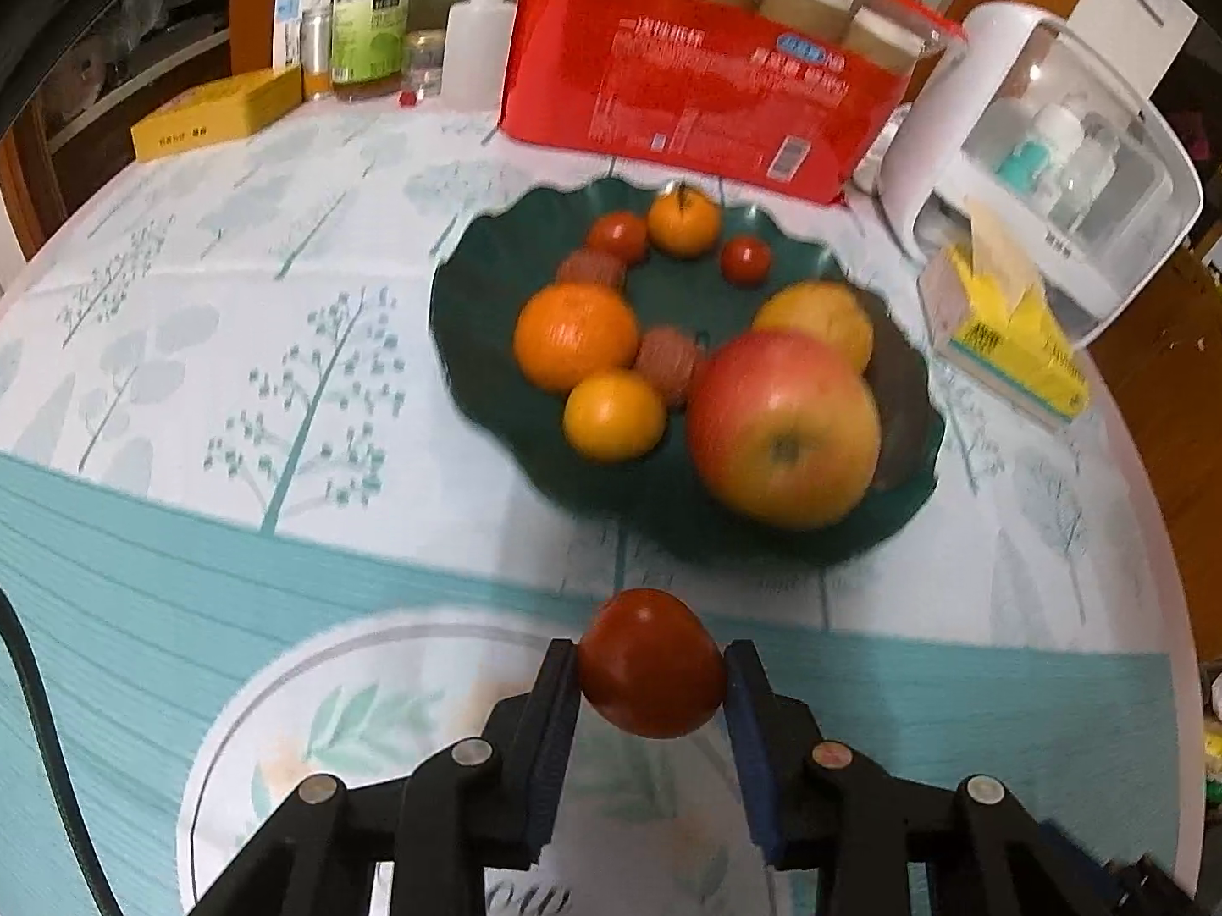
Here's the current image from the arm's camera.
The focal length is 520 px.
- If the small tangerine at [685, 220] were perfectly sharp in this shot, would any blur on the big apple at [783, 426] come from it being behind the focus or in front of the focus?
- in front of the focus
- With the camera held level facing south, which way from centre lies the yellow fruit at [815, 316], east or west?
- west
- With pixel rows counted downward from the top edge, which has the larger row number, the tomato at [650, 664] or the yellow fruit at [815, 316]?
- the tomato
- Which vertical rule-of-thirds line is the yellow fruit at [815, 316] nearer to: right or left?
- right
